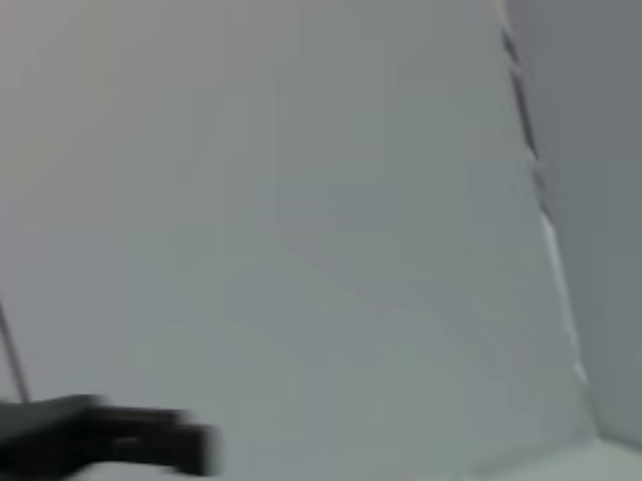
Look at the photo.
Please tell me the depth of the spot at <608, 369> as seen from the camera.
By my estimate, the spot at <608, 369> is 39.0 in from the camera.
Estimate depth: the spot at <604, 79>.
By my estimate, the spot at <604, 79> is 34.9 in from the camera.
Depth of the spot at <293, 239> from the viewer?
The spot at <293, 239> lies at roughly 37.1 in from the camera.
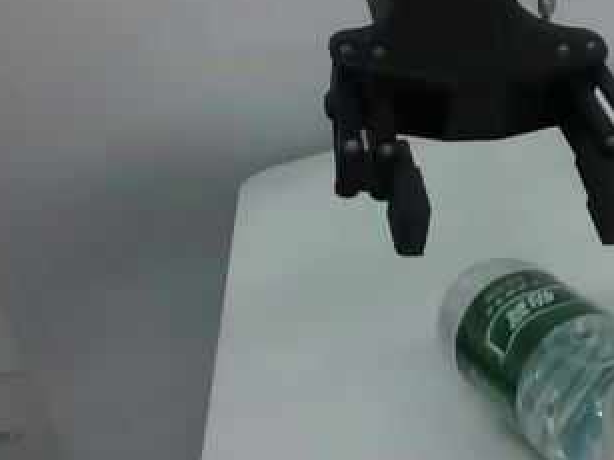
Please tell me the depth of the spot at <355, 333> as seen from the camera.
By my estimate, the spot at <355, 333> is 24.6 in from the camera.
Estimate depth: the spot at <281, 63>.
By my estimate, the spot at <281, 63> is 34.2 in from the camera.
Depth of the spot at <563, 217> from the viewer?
The spot at <563, 217> lies at roughly 26.7 in from the camera.
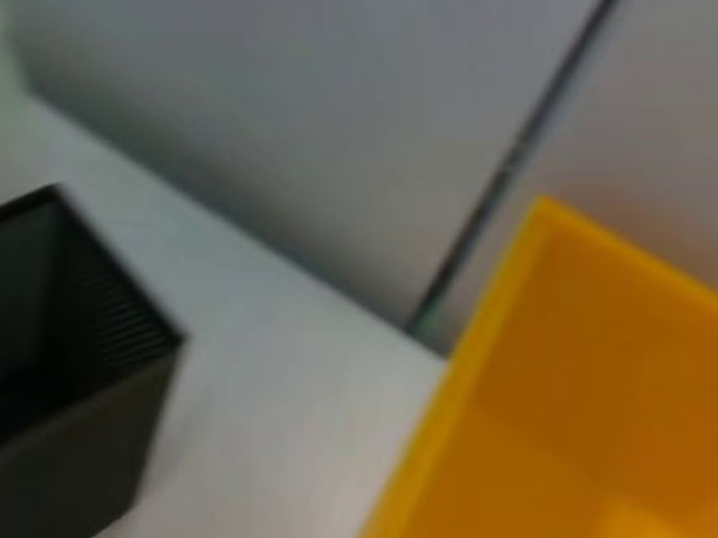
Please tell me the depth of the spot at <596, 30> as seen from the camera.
By my estimate, the spot at <596, 30> is 13.9 in from the camera.
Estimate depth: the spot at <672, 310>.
By my estimate, the spot at <672, 310> is 14.8 in from the camera.
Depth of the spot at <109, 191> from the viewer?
The spot at <109, 191> lies at roughly 18.2 in from the camera.
